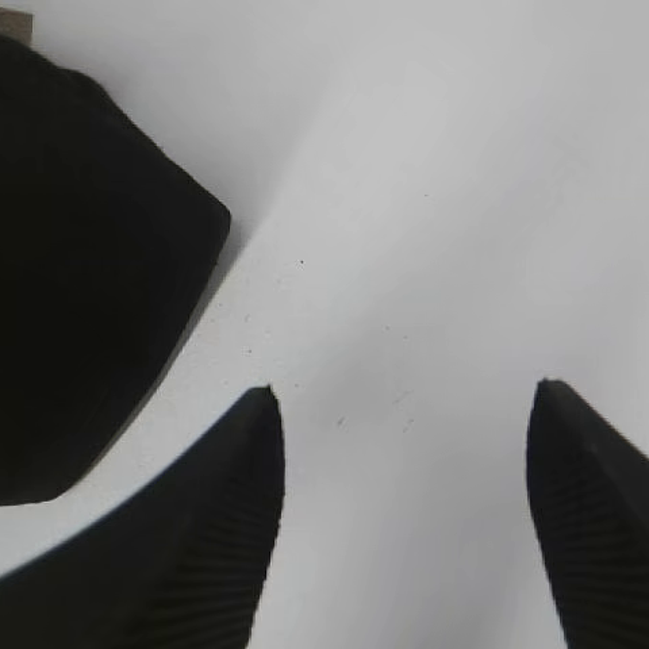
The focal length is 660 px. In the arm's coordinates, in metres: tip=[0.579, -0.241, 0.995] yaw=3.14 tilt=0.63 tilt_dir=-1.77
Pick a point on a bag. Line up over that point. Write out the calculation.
Bag: pixel (77, 256)
Going straight down, the gripper lands at: (342, 432)
Offset right in the picture ≈ -0.087 m
Offset up in the picture ≈ 0.055 m
Picture right, in the arm's axes = (cos(yaw), sin(yaw)) = (cos(3.14), sin(3.14)) = (-1.000, 0.002)
Picture up, in the arm's axes = (-sin(yaw), cos(yaw)) = (-0.002, -1.000)
Move = offset right · picture right + offset up · picture up = -0.087 · (-1.000, 0.002) + 0.055 · (-0.002, -1.000) = (0.087, -0.055) m
New position = tip + move = (0.579, -0.241) + (0.087, -0.055) = (0.666, -0.296) m
Distance to move = √(0.087² + (-0.055)²) = 0.103 m
Lined up before the move (within 0.02 m)? 0.103 ≥ 0.02, so no
